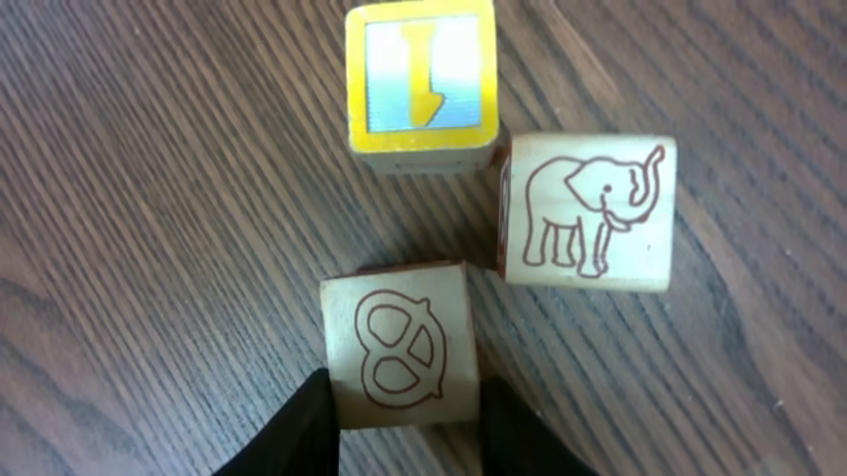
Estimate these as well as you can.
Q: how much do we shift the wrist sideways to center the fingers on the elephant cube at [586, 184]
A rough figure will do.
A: right: 3 cm
